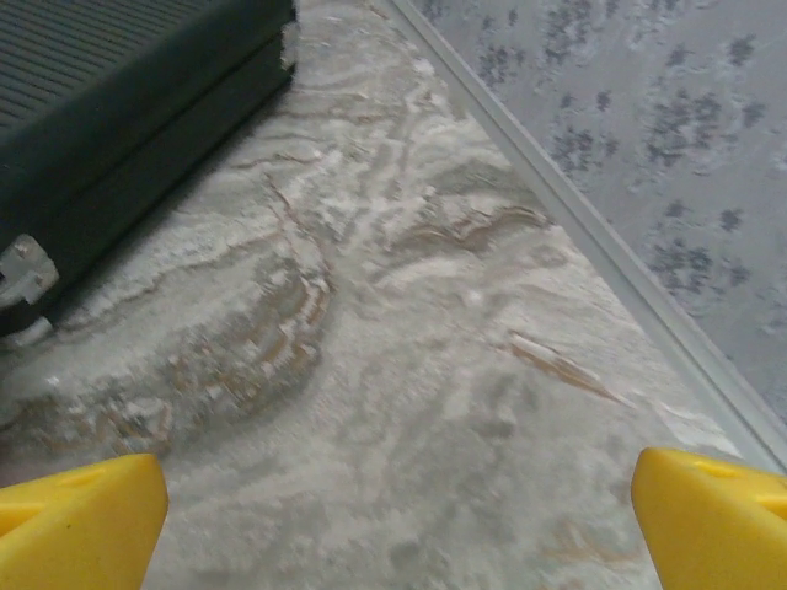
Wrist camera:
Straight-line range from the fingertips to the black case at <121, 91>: six inches.
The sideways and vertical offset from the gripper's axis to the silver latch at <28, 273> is four inches to the left and one inch up.
